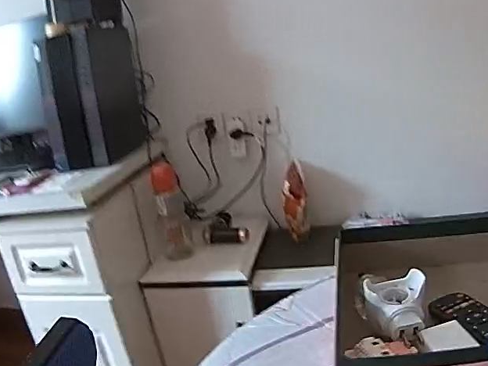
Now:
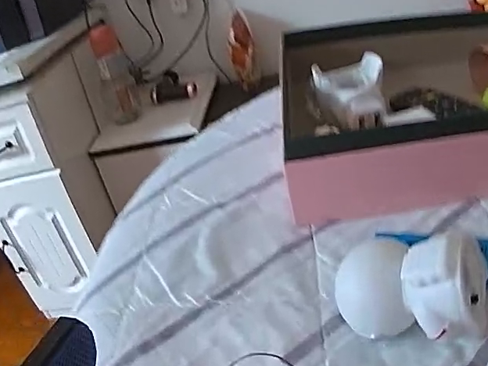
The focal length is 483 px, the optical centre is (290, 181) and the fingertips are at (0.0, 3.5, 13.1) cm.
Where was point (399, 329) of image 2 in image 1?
out of view
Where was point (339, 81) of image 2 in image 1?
[385, 295]
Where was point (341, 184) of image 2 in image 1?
out of view
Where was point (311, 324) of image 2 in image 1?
out of view
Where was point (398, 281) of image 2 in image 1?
out of view
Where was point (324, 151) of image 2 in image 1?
out of view
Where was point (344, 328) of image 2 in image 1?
out of view
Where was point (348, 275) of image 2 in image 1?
out of view
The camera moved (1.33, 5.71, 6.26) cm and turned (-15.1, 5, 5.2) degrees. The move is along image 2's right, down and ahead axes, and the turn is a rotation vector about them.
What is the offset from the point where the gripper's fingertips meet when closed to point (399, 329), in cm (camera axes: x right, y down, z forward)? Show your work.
Same point in image 1: out of view, so can't triangulate
Depth by eye ≈ 20.2 cm
Right of the camera ≈ 4.8 cm
Down from the camera ≈ 6.5 cm
Offset = (right, down, depth) − fingertips = (4.8, 6.5, 20.2) − (0.0, 3.5, 13.1) = (4.8, 3.0, 7.1) cm
Is that point where the fingertips would close? no
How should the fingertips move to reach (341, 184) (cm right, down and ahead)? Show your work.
Same point in image 1: out of view, so can't triangulate
Depth by eye ≈ 28.4 cm
Right of the camera = (x − centre x) × depth ÷ focal length = (341 − 290) × 28.4 ÷ 483 = 3.0 cm
Down from the camera = (y − centre y) × depth ÷ focal length = (184 − 181) × 28.4 ÷ 483 = 0.2 cm
Offset = (right, down, depth) − fingertips = (3.0, 0.2, 28.4) − (0.0, 3.5, 13.1) = (3.0, -3.3, 15.3) cm
Is that point where the fingertips would close? no
